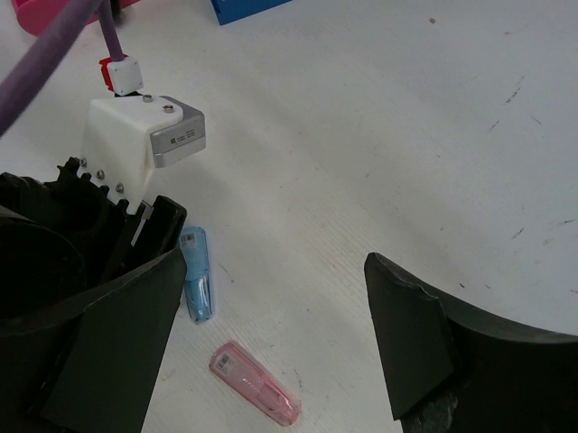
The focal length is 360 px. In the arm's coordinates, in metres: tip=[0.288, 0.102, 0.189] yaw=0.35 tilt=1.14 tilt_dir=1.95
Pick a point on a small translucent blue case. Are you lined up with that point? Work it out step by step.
Small translucent blue case: pixel (193, 236)
Spot straight below the gripper: (296, 288)
Error right in the image ≈ -0.092 m
Error up in the image ≈ 0.045 m
Image right, in the arm's axes = (cos(yaw), sin(yaw)) = (cos(0.35), sin(0.35)) = (0.939, 0.343)
Image up, in the arm's axes = (-sin(yaw), cos(yaw)) = (-0.343, 0.939)
Move = error right × image right + error up × image up = -0.092 × (0.939, 0.343) + 0.045 × (-0.343, 0.939) = (-0.102, 0.011) m
Goal = tip + move = (0.288, 0.102) + (-0.102, 0.011) = (0.186, 0.113) m
Distance to move = √((-0.102)² + 0.011²) = 0.103 m
Lined up (within 0.02 m)? 0.103 ≥ 0.02, so no
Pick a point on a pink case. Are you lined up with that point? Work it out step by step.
Pink case: pixel (239, 370)
Spot straight below the gripper: (296, 288)
Error right in the image ≈ -0.046 m
Error up in the image ≈ -0.067 m
Image right, in the arm's axes = (cos(yaw), sin(yaw)) = (cos(0.35), sin(0.35)) = (0.939, 0.343)
Image up, in the arm's axes = (-sin(yaw), cos(yaw)) = (-0.343, 0.939)
Move = error right × image right + error up × image up = -0.046 × (0.939, 0.343) + (-0.067) × (-0.343, 0.939) = (-0.020, -0.079) m
Goal = tip + move = (0.288, 0.102) + (-0.020, -0.079) = (0.268, 0.023) m
Distance to move = √((-0.020)² + (-0.079)²) = 0.081 m
Lined up (within 0.02 m)? 0.081 ≥ 0.02, so no
